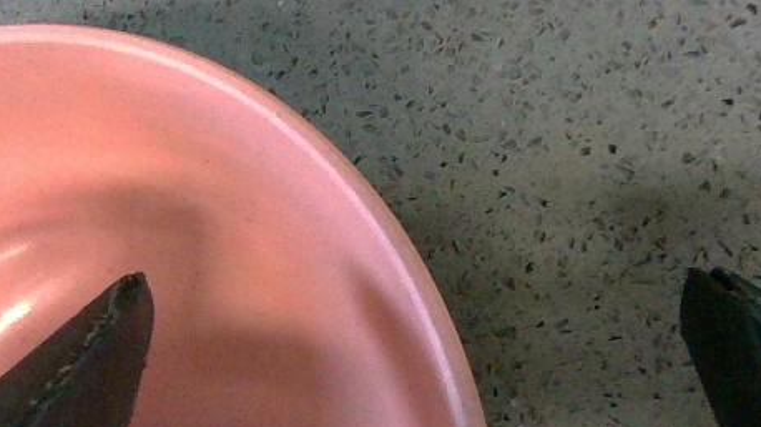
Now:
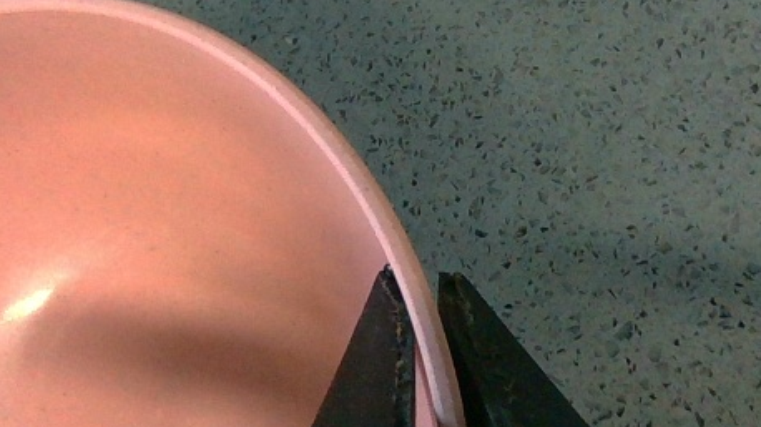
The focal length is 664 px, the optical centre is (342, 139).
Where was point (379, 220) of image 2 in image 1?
moved
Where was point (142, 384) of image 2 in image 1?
out of view
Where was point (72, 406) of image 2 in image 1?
out of view
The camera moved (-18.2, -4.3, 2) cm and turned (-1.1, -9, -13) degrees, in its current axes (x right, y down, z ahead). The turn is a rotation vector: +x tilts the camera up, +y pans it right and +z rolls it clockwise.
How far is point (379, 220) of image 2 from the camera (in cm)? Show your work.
Match in image 1: it moved, so can't triangulate
Depth ~ 8.1 cm
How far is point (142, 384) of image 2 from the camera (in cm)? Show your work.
Match in image 1: out of view, so can't triangulate
Depth ~ 13.3 cm
